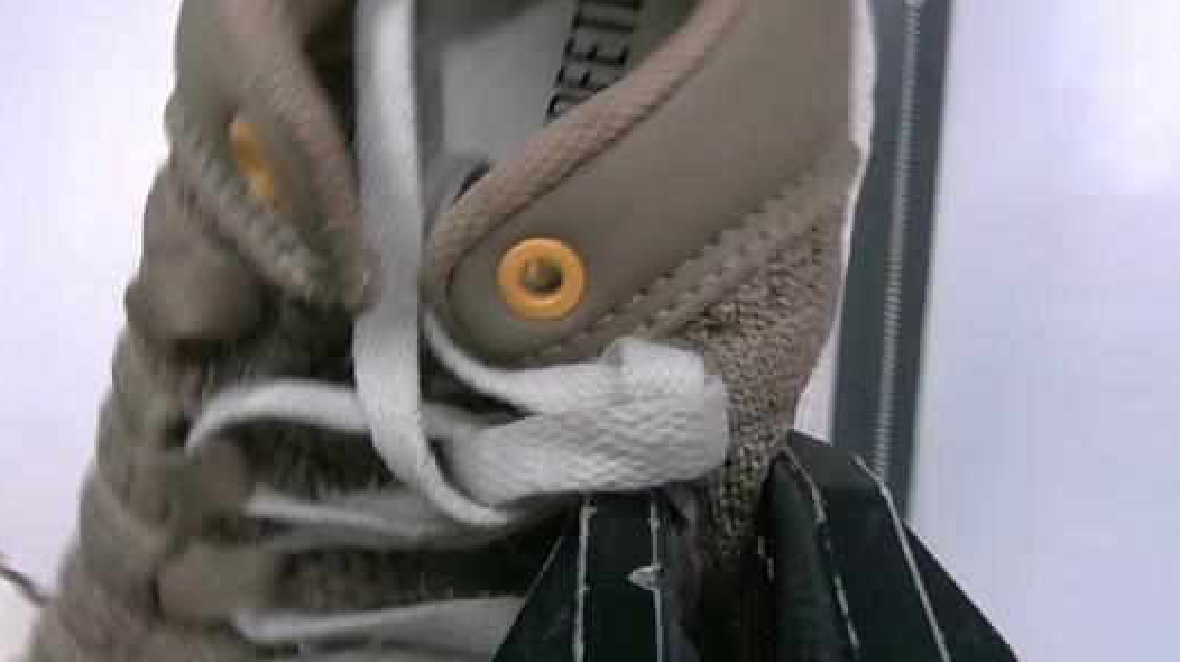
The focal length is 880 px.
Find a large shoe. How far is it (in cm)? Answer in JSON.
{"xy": [494, 216], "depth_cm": 7.5}
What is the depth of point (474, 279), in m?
0.08
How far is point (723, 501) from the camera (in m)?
0.08
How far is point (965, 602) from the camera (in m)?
0.07
